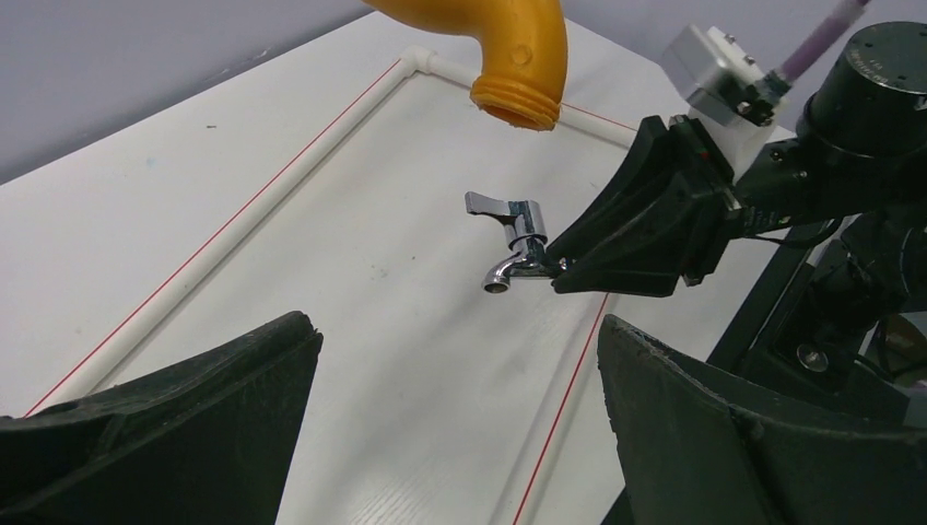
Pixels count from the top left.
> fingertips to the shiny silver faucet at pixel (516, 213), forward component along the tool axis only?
Around 16.4 cm to go.
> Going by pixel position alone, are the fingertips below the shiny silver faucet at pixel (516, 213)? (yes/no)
Yes.
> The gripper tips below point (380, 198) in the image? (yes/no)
Yes.
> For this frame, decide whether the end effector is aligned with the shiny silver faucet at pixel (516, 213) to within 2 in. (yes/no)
No
